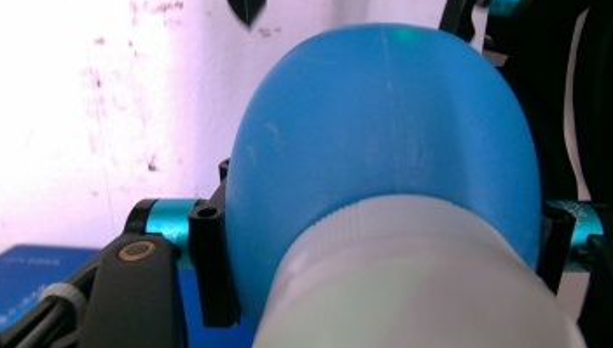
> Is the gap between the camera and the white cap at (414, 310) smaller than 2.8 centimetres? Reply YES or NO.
NO
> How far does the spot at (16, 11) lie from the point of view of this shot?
It's roughly 29.2 centimetres from the lens.
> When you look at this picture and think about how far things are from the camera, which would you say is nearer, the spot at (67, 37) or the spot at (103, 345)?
The spot at (103, 345), I think.
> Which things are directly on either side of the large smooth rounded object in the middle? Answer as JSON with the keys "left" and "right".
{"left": "black gripper part", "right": "black gripper part"}
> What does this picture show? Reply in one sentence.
A close-up of a rounded object with a whitish ridged part in front, held between black gripper parts with teal fittings, against a pale, marked wall.
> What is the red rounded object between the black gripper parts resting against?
It's blue, not red.
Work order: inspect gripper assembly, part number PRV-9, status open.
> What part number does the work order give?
PRV-9
